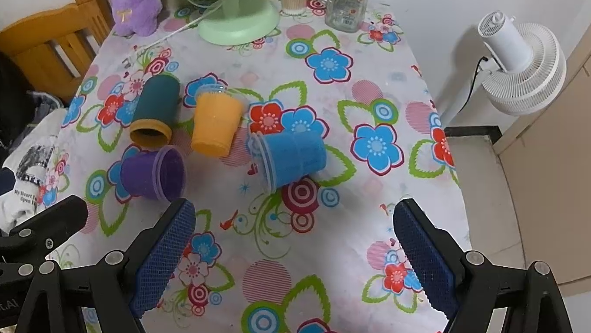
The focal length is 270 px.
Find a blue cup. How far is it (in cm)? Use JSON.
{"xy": [285, 157], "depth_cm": 30.1}
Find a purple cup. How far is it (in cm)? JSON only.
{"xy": [154, 175], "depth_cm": 27.8}
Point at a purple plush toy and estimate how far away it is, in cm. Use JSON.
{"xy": [135, 4], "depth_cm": 46.1}
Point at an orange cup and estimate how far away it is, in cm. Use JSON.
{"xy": [219, 110], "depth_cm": 34.0}
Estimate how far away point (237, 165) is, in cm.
36.2
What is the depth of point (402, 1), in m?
0.603
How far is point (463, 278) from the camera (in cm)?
6.0
